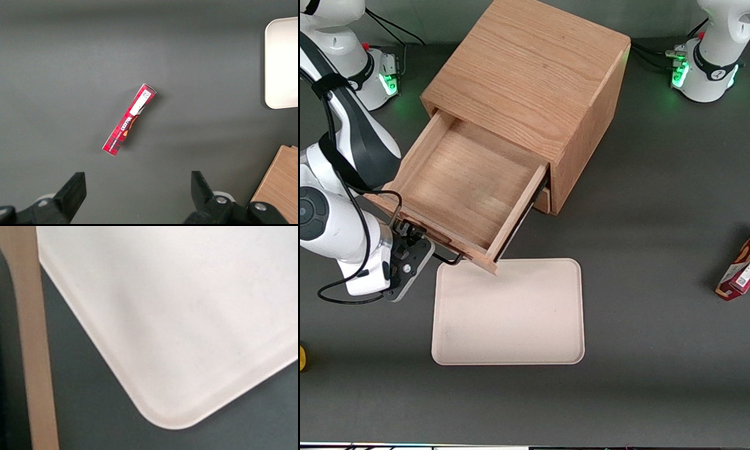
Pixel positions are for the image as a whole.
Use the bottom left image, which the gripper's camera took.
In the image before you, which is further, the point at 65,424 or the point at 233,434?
the point at 65,424

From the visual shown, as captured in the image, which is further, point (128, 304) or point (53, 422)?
point (128, 304)

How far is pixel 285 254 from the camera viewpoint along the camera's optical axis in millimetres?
346

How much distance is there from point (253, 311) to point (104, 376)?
136 mm

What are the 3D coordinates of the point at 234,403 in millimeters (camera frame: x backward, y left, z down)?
(-364, -71, 55)

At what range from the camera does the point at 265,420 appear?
1.177 feet

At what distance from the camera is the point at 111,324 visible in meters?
0.380

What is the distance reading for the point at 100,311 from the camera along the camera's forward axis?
15.00 inches

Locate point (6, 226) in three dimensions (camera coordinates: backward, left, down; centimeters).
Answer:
(-20.8, 6.2, -4.8)

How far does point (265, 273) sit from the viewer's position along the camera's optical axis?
0.350 metres

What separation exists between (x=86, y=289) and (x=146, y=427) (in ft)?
0.414

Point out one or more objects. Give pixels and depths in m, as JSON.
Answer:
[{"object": "black bar handle", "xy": [1, 390], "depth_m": 0.112}, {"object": "cream tray", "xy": [222, 240], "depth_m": 0.356}]

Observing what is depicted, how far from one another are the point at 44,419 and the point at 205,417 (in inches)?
7.03

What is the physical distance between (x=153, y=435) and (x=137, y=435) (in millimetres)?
14

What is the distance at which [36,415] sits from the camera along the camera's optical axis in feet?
0.700

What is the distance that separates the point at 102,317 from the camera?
381mm

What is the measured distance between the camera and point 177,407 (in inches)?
14.64

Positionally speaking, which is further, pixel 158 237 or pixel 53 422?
pixel 158 237
